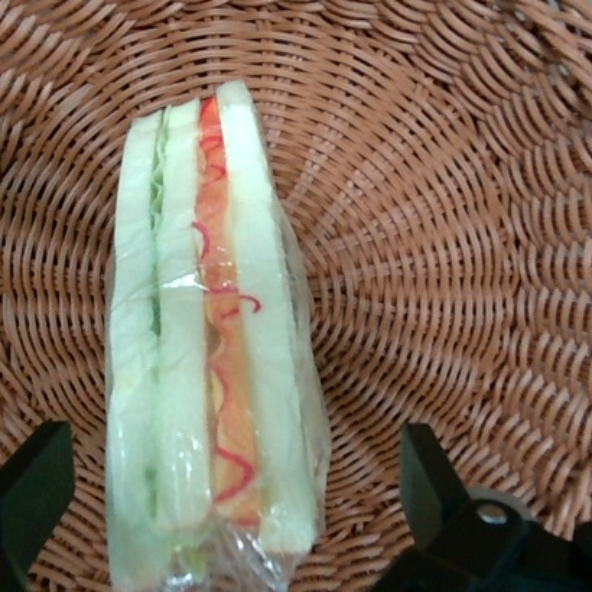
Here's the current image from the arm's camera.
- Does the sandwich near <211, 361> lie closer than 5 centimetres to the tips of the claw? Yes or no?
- yes
